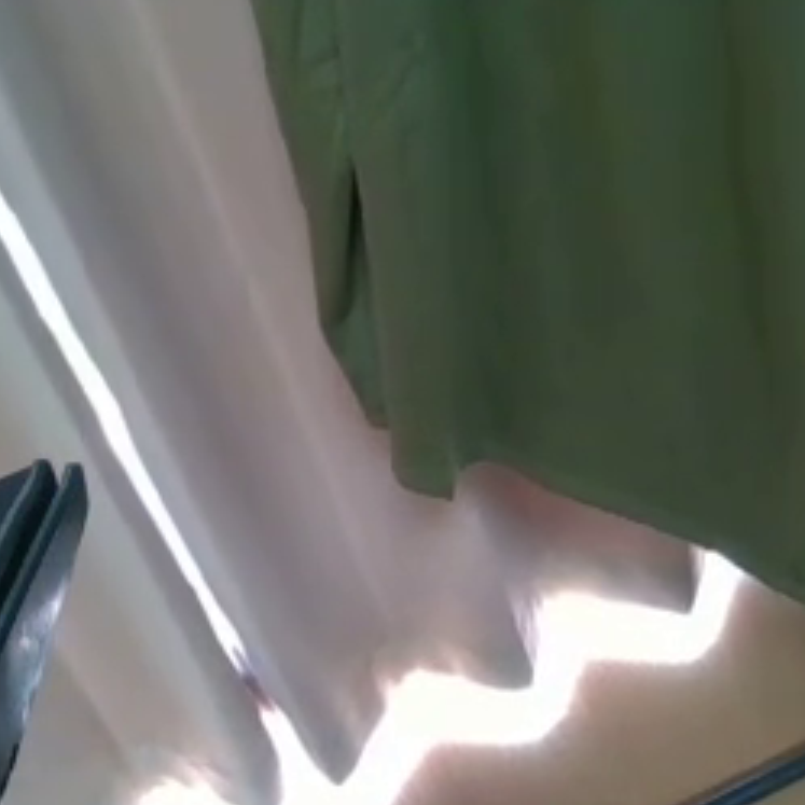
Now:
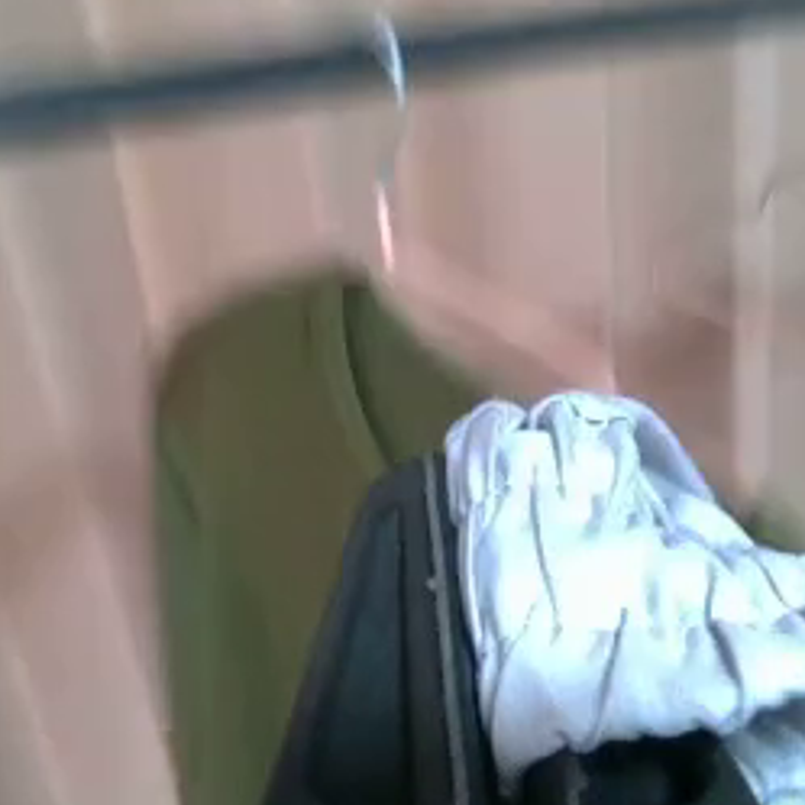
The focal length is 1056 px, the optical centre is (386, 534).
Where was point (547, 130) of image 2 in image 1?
out of view
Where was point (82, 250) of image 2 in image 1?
out of view
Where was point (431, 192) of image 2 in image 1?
out of view
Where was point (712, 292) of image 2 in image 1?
out of view
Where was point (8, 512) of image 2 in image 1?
out of view
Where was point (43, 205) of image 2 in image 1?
out of view
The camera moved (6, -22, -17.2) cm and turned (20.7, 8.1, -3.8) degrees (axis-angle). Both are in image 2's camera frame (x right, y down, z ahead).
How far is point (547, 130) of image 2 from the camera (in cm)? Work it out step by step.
Same point in image 1: out of view, so can't triangulate
Estimated depth: about 66.5 cm
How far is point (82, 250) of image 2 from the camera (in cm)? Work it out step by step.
Same point in image 1: out of view, so can't triangulate
Estimated depth: about 57.7 cm
